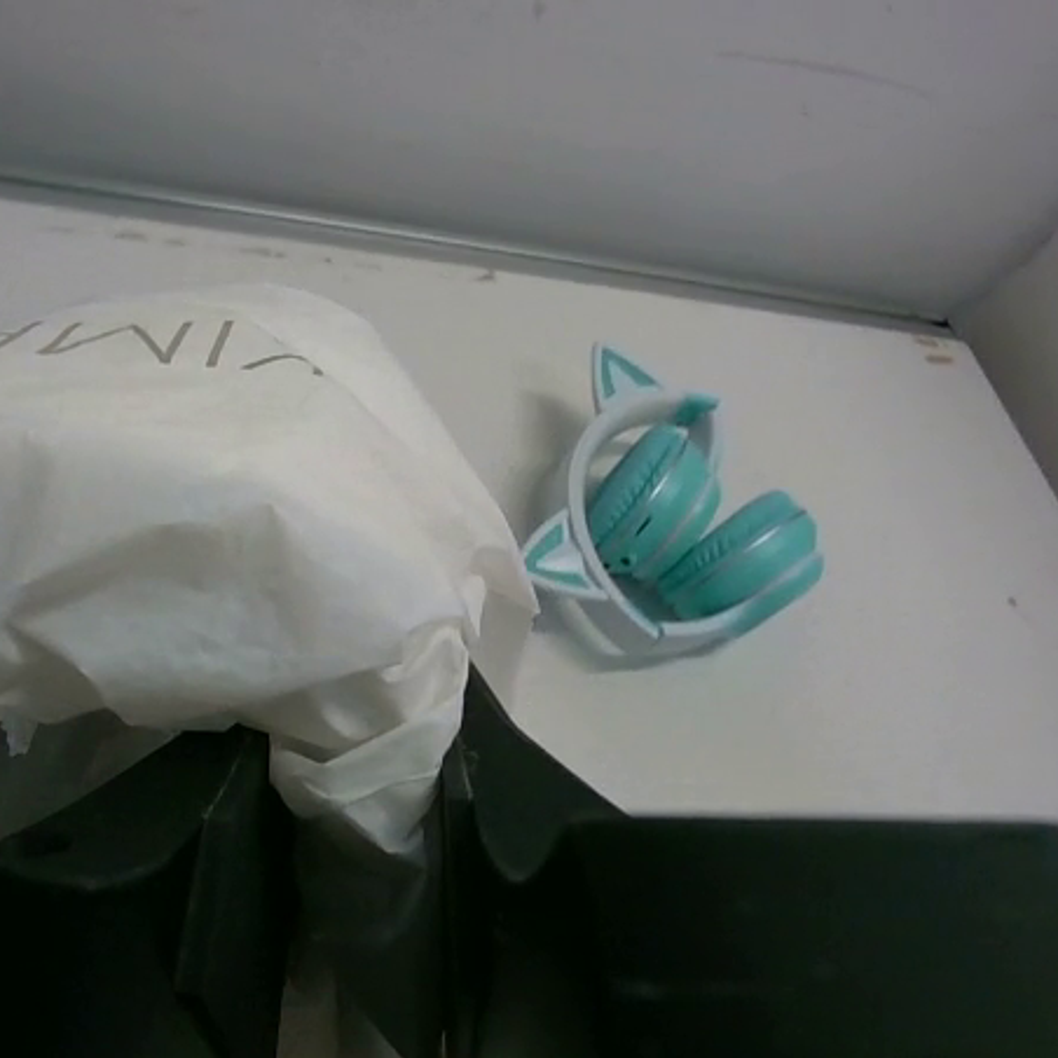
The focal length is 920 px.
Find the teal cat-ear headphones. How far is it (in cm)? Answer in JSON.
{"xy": [626, 544], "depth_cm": 45.9}
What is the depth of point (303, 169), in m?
0.58
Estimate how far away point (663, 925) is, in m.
0.03
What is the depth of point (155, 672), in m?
0.09
